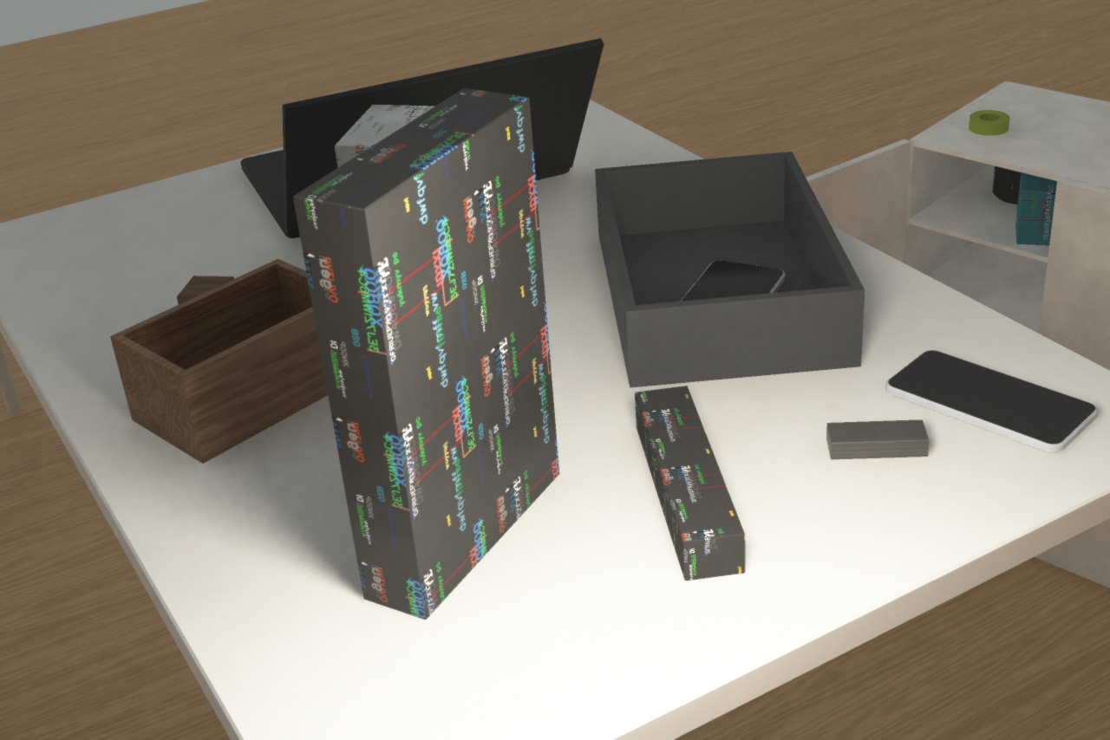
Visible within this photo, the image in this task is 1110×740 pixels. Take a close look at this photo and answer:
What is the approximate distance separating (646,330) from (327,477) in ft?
0.95

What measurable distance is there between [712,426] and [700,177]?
0.37m

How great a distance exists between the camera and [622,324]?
4.168ft

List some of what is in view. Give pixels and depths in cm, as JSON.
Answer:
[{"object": "box", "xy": [689, 484], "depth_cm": 106.0}]

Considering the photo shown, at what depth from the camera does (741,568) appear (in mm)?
1023

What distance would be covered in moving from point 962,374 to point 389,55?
400.4 cm

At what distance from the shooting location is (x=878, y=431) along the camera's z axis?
44.78 inches

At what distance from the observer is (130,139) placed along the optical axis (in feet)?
14.58

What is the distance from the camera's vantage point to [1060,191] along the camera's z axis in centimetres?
214.9

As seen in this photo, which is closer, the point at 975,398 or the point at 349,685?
the point at 349,685

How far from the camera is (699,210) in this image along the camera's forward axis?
58.50 inches

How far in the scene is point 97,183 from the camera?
417.0cm

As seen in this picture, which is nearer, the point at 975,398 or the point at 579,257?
the point at 975,398

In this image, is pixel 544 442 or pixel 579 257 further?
pixel 579 257

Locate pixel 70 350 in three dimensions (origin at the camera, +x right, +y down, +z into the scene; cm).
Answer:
(-45.7, -1.8, 137.1)

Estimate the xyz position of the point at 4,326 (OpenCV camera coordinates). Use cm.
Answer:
(-53.9, -4.3, 142.4)

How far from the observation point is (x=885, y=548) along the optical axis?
1039mm

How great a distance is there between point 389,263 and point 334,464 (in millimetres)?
340
